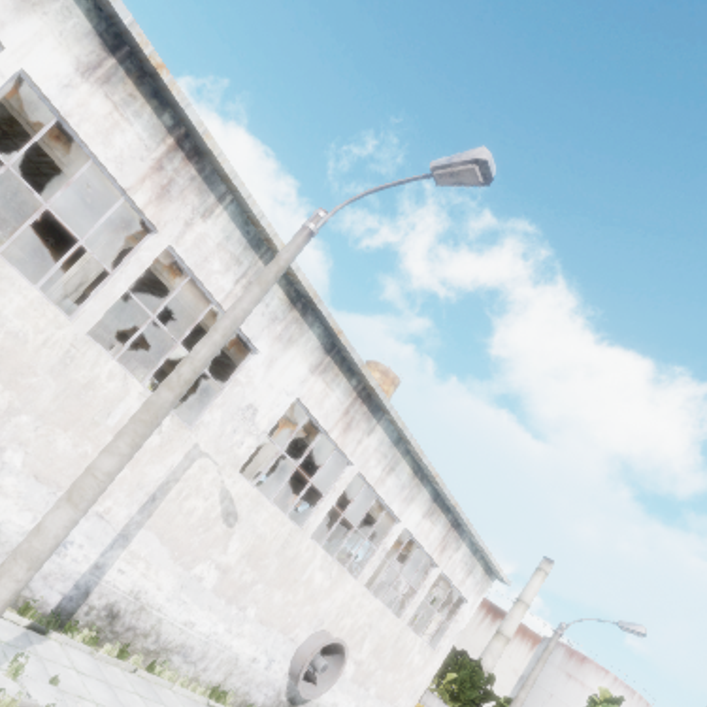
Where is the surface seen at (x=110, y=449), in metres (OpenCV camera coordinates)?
(-3.45, 1.36, 8.09)

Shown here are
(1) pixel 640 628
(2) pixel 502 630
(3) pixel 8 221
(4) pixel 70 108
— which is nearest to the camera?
(4) pixel 70 108

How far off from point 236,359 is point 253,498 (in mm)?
4442

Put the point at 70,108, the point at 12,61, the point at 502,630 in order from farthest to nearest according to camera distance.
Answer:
1. the point at 502,630
2. the point at 70,108
3. the point at 12,61

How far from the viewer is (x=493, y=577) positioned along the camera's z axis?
2820 centimetres

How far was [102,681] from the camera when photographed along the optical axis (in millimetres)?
12109

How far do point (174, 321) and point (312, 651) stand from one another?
49.0 ft

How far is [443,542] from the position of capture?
24228 millimetres

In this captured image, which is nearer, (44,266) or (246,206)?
(246,206)

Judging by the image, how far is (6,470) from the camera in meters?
11.3

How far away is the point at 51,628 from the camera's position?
39.4 feet

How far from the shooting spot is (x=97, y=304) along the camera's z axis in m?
11.9

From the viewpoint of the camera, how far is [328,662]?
20.6 meters

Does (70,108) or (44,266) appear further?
(44,266)

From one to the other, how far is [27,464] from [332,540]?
32845 mm

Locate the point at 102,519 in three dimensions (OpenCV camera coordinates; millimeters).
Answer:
(-5795, 3825, 13111)

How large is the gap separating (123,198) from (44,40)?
2.96 metres

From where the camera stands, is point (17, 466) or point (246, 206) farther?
point (246, 206)

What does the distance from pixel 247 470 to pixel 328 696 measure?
8944 millimetres

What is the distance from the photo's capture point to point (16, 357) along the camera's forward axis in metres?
11.0

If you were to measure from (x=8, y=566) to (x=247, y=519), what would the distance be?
30.4 feet

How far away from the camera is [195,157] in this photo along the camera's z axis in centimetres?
1276

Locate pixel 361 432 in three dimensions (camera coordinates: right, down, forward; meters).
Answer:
(0.12, 2.53, 18.89)
